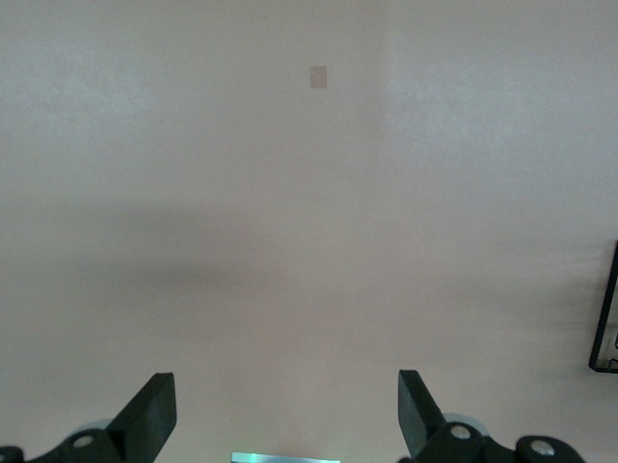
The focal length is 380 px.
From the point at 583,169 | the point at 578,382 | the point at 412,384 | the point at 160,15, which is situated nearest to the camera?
the point at 412,384

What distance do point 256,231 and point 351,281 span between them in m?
0.170

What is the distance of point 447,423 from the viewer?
0.366 ft

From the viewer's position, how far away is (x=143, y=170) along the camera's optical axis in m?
0.567

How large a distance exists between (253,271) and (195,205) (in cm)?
13.6

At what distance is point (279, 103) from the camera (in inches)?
21.39

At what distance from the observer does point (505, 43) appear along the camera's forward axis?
0.522 metres

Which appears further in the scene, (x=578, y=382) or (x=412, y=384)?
(x=578, y=382)

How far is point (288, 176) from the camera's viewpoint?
0.565 m

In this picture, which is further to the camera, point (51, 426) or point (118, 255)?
point (51, 426)

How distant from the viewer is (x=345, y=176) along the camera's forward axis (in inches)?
22.20

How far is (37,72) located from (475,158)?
645 millimetres

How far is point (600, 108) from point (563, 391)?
0.462 m

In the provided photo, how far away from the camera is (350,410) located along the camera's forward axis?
64.6 centimetres

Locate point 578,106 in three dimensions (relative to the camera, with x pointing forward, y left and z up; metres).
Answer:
(0.538, -0.389, 0.181)

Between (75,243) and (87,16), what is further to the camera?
(75,243)

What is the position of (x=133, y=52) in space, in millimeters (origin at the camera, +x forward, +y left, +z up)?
(532, 247, 253)

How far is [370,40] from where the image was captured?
52.4 cm

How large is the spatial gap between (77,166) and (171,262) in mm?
198

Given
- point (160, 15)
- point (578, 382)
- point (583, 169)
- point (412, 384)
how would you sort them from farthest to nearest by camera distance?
point (578, 382)
point (583, 169)
point (160, 15)
point (412, 384)

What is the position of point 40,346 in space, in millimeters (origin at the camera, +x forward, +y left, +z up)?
(629, 451, -194)

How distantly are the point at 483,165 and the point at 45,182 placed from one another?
660 millimetres

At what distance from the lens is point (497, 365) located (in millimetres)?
624
